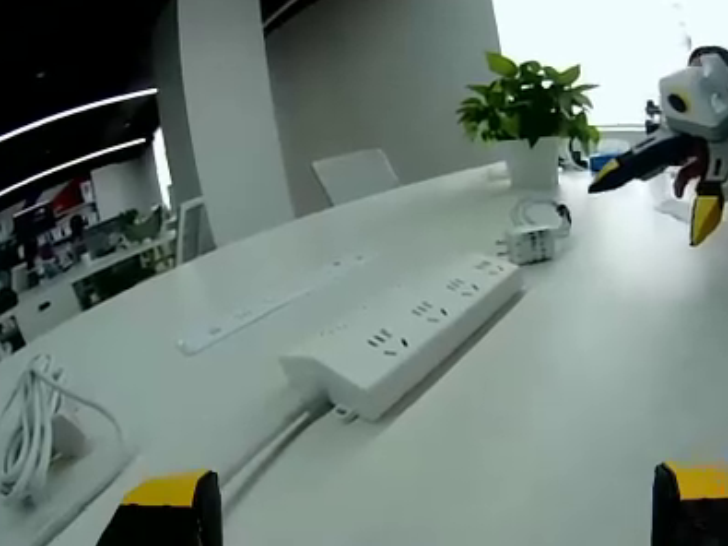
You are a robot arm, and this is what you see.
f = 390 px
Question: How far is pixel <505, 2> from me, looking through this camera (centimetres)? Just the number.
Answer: 192.5

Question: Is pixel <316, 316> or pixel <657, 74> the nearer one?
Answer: pixel <316, 316>

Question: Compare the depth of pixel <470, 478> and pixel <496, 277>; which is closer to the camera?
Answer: pixel <470, 478>

